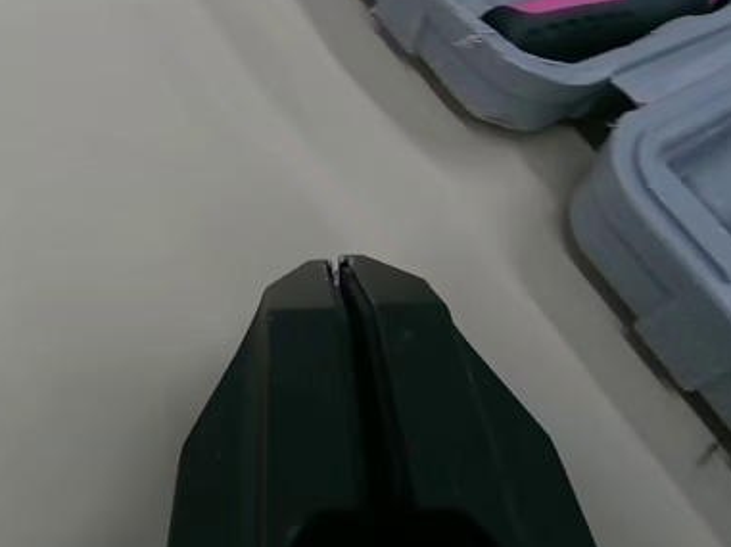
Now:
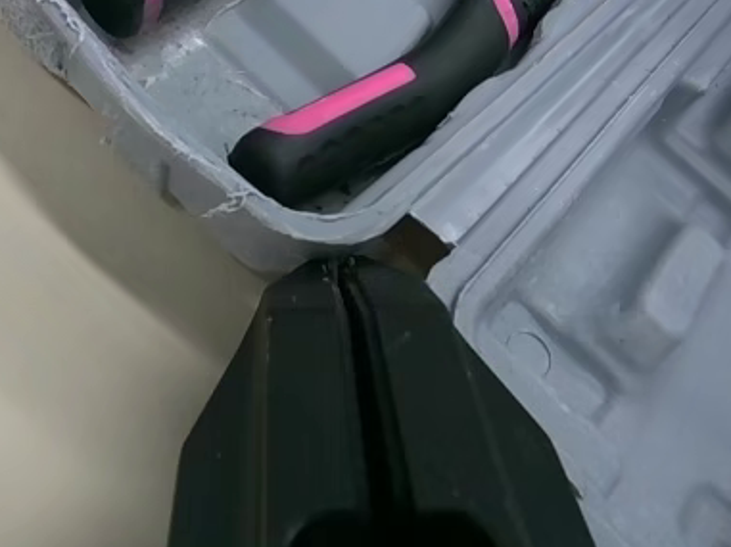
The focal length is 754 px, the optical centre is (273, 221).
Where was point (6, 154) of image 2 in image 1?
[300, 12]
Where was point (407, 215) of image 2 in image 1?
[608, 80]
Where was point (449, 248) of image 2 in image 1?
[640, 106]
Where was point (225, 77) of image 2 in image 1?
out of view
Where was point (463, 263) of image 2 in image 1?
[651, 117]
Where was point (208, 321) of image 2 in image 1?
[434, 148]
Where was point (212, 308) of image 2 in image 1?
[438, 140]
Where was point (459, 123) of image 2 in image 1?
[659, 36]
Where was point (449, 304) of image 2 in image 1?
[638, 140]
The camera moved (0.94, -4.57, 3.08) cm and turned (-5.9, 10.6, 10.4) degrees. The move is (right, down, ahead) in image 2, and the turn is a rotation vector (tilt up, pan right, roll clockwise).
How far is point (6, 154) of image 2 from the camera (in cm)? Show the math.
Match in image 1: (300, 12)
Lens distortion: small
Corrected for the turn = (300, 12) rotated by (5.9, -10.6, -10.4) degrees = (111, -67)
Shift in y = -67 - 154 = -221 px
Pixels from centre = -67 - 221 = -288 px
Depth = (focal length * move down - pixels from centre * move ahead) / shift = (754 * (-4.57) - (-288) * 3.08) / (-221) = (-3445.78 - (-887.04)) / (-221) = -2558.74 / (-221) = 11.6 cm
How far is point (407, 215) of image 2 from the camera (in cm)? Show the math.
Match in image 1: (608, 80)
Lens distortion: small
Corrected for the turn = (608, 80) rotated by (5.9, -10.6, -10.4) degrees = (423, -36)
Shift in y = -36 - 215 = -251 px
Pixels from centre = -36 - 221 = -257 px
Depth = (focal length * move down - pixels from centre * move ahead) / shift = (754 * (-4.57) - (-257) * 3.08) / (-251) = (-3445.78 - (-791.56)) / (-251) = -2654.22 / (-251) = 10.6 cm
